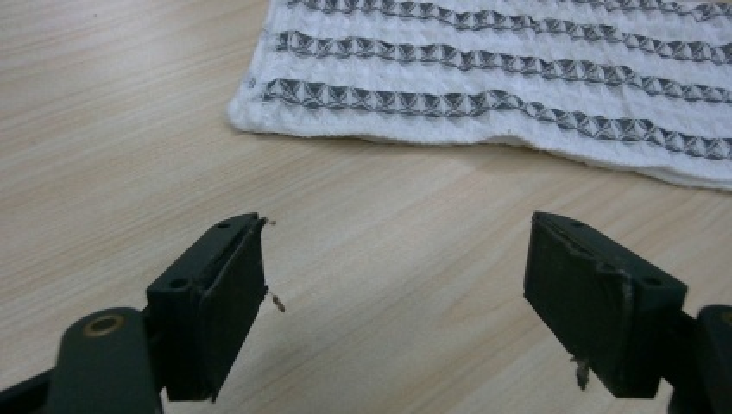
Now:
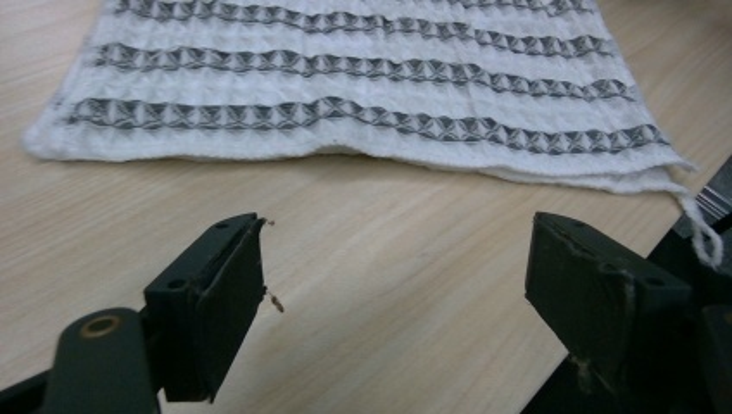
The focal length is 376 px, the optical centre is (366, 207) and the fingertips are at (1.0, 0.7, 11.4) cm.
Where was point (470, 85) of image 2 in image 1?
[624, 86]
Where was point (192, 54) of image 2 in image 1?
[360, 44]
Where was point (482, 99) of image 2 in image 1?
[636, 101]
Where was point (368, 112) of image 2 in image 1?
[529, 107]
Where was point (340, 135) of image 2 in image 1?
[512, 126]
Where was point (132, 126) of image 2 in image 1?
[317, 106]
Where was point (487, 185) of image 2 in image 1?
[643, 185]
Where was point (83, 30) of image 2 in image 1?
[262, 18]
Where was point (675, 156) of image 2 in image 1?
out of view
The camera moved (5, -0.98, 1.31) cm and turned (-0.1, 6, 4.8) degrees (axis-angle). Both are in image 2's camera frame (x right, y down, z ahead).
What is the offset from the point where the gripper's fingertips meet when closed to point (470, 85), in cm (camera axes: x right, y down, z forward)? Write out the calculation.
Match in image 1: (624, 86)
Lens distortion: small
With the camera's turn undone = (624, 86) rotated by (0.1, -6, -4.8) degrees = (560, 74)
Shift in x = 560 − 470 = 90 px
Pixels from centre = 560 − 366 = 194 px
Depth = (focal length × move right − pixels from centre × move ahead) ÷ shift = (376 × 5 − 194 × 1.31) ÷ 90 = (1880 − 254.14) ÷ 90 = 1625.86 ÷ 90 = 18.1 cm
Right of the camera = (x − centre x) × depth ÷ focal length = (470 − 366) × 18.1 ÷ 376 = 5.0 cm
Down from the camera = (y − centre y) × depth ÷ focal length = (85 − 207) × 18.1 ÷ 376 = -5.9 cm
Offset = (right, down, depth) − fingertips = (5.0, -5.9, 18.1) − (1.0, 0.7, 11.4) = (4.0, -6.6, 6.7) cm
Between the fingers? no
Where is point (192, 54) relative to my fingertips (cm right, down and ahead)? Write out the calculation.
Match in image 1: (360, 44)
Lens distortion: small
With the camera's turn undone = (360, 44) rotated by (0.1, -6, -4.8) degrees = (307, 44)
Shift in x = 307 − 192 = 115 px
Pixels from centre = 307 − 366 = -59 px
Depth = (focal length × move right − pixels from centre × move ahead) ÷ shift = (376 × 5 − (-59) × 1.31) ÷ 115 = (1880 − (-77.29)) ÷ 115 = 1957.29 ÷ 115 = 17.0 cm
Right of the camera = (x − centre x) × depth ÷ focal length = (192 − 366) × 17.0 ÷ 376 = -7.9 cm
Down from the camera = (y − centre y) × depth ÷ focal length = (54 − 207) × 17.0 ÷ 376 = -6.9 cm
Offset = (right, down, depth) − fingertips = (-7.9, -6.9, 17.0) − (1.0, 0.7, 11.4) = (-8.9, -7.6, 5.6) cm
Between the fingers? no
